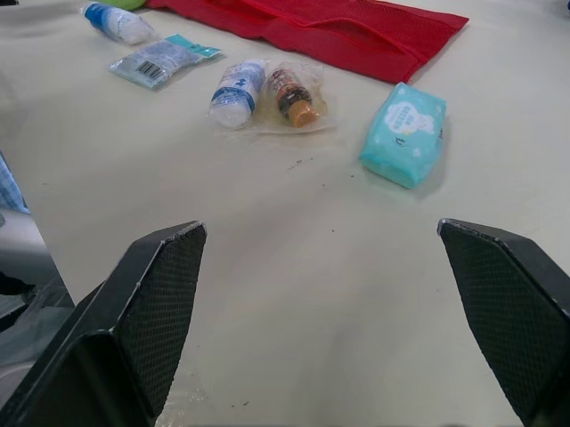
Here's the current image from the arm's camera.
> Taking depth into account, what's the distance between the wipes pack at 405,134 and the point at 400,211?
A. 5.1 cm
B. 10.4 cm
A
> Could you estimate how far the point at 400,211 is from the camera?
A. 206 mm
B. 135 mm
A
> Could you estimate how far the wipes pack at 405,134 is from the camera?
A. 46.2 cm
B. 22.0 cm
B
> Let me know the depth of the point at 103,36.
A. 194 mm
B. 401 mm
B
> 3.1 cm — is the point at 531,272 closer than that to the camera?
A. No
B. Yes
A
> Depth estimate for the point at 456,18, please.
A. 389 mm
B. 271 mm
A
